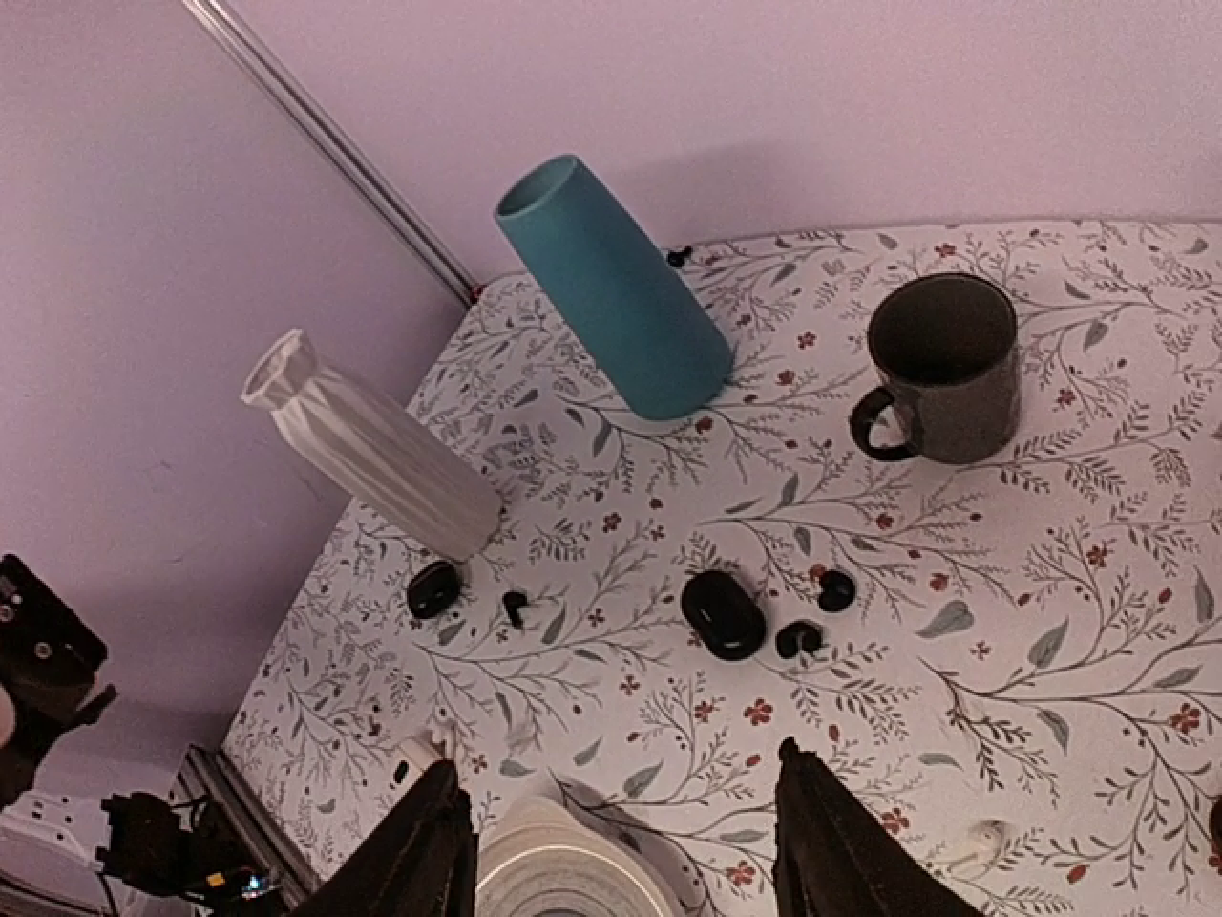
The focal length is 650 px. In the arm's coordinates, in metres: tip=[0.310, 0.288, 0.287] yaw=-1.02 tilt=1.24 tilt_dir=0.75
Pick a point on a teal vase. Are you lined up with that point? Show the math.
Teal vase: at (625, 304)
Where the gripper would land if it went straight down: (894, 867)
Error right in the image ≈ -0.070 m
Error up in the image ≈ 0.355 m
Image right, in the arm's axes = (cos(yaw), sin(yaw)) = (cos(-1.02), sin(-1.02)) = (0.523, -0.852)
Image up, in the arm's axes = (-sin(yaw), cos(yaw)) = (0.852, 0.523)
Move = error right × image right + error up × image up = -0.070 × (0.523, -0.852) + 0.355 × (0.852, 0.523) = (0.266, 0.245) m
Target = tip + move = (0.310, 0.288) + (0.266, 0.245) = (0.576, 0.533) m
Distance to move = √(0.266² + 0.245²) = 0.362 m
Lined up (within 0.02 m)? 0.362 ≥ 0.02, so no
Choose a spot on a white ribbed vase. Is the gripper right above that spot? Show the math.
White ribbed vase: at (358, 438)
Where the gripper would land if it went straight down: (894, 867)
Error right in the image ≈ -0.277 m
Error up in the image ≈ 0.298 m
Image right, in the arm's axes = (cos(yaw), sin(yaw)) = (cos(-1.02), sin(-1.02)) = (0.523, -0.852)
Image up, in the arm's axes = (-sin(yaw), cos(yaw)) = (0.852, 0.523)
Move = error right × image right + error up × image up = -0.277 × (0.523, -0.852) + 0.298 × (0.852, 0.523) = (0.109, 0.392) m
Target = tip + move = (0.310, 0.288) + (0.109, 0.392) = (0.419, 0.680) m
Distance to move = √(0.109² + 0.392²) = 0.407 m
Lined up (within 0.02 m)? 0.407 ≥ 0.02, so no
